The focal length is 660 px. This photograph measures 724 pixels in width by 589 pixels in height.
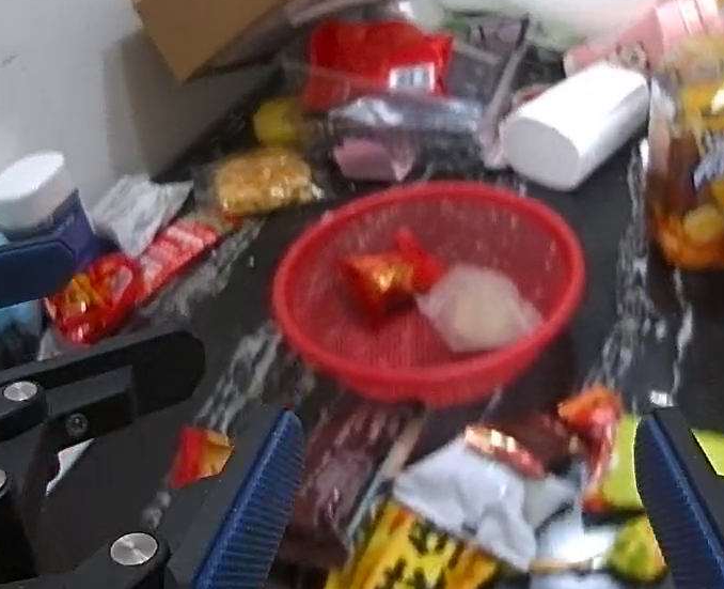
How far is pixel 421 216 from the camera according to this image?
1.456ft

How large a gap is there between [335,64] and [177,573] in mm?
567

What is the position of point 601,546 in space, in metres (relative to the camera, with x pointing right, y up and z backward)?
(0.109, -0.122, -0.281)

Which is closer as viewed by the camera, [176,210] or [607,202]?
[607,202]

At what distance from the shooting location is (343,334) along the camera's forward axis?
421 mm

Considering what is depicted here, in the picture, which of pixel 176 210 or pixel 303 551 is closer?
pixel 303 551

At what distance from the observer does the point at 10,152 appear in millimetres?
500

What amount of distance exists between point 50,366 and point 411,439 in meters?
0.22

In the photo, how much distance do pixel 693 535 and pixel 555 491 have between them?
219mm

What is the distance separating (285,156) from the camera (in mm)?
584

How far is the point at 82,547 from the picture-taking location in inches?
13.05

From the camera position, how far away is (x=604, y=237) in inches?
18.00

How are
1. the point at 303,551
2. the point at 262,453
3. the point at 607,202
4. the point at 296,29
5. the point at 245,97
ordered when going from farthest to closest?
the point at 245,97
the point at 296,29
the point at 607,202
the point at 303,551
the point at 262,453

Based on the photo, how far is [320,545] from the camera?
0.891 feet

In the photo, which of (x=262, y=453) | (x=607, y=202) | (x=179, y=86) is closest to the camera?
(x=262, y=453)

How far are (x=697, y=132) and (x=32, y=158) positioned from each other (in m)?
0.50

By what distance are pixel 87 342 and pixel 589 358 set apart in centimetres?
34.5

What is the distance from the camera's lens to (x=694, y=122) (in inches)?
13.33

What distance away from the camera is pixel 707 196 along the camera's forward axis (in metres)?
0.36

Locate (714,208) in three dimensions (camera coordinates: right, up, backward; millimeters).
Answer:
(221, 52, -369)

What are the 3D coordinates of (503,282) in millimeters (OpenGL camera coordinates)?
(77, 6, -353)

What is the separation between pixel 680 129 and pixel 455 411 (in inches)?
8.37

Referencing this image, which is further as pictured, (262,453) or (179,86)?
(179,86)
